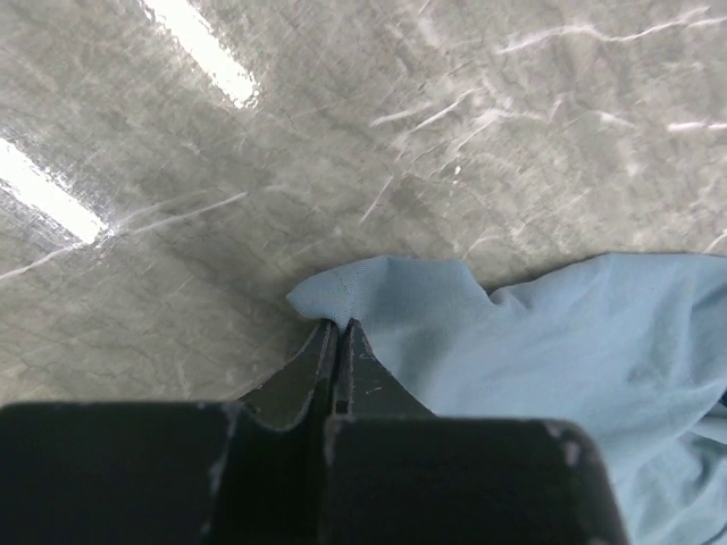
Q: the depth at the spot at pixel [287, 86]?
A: 0.138m
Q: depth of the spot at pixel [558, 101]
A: 0.177m
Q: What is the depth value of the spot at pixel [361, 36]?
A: 0.141m
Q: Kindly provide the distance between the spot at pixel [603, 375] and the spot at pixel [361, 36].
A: 0.203m
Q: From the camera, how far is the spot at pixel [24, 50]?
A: 0.112m
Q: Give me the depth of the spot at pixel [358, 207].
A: 0.158m
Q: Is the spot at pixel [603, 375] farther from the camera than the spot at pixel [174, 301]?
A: Yes
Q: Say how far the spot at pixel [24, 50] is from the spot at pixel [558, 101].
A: 0.177m
